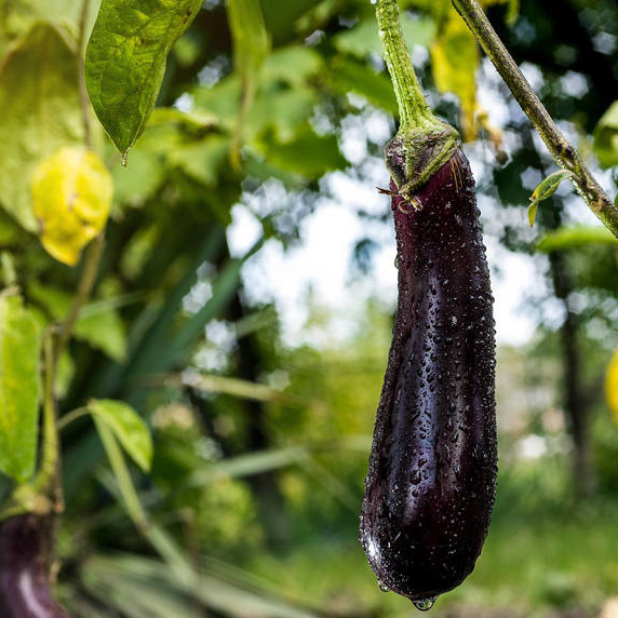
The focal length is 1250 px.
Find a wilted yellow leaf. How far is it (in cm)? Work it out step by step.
Location: (71, 200)
Edge pixels: (63, 262), (77, 146)
Size in pixels = √((77 − 63)² + (262 − 146)²) = 117 px
True size ≈ 6.5 cm
Depth = focal length × true size / size in pixels = 1250 × 6.5 / 117 = 69.4 cm
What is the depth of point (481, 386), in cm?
51.2
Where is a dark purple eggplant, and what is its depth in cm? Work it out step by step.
Location: (435, 398)
Edge pixels: (422, 606), (456, 152)
Size in pixels = √((456 − 422)² + (606 − 152)²) = 455 px
True size ≈ 18.5 cm
Depth = focal length × true size / size in pixels = 1250 × 18.5 / 455 = 50.8 cm
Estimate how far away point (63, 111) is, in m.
0.795
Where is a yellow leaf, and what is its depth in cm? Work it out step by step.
Location: (458, 68)
Edge pixels: (446, 13), (470, 139)
Size in pixels = √((470 − 446)² + (139 − 13)²) = 128 px
True size ≈ 8.1 cm
Depth = focal length × true size / size in pixels = 1250 × 8.1 / 128 = 79.1 cm
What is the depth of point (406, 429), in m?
0.502
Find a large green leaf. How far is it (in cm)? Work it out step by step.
Location: (26, 116)
Edge pixels: (1, 204), (50, 26)
Size in pixels = √((50 − 1)² + (204 − 26)²) = 185 px
True size ≈ 11.7 cm
Depth = focal length × true size / size in pixels = 1250 × 11.7 / 185 = 79.1 cm
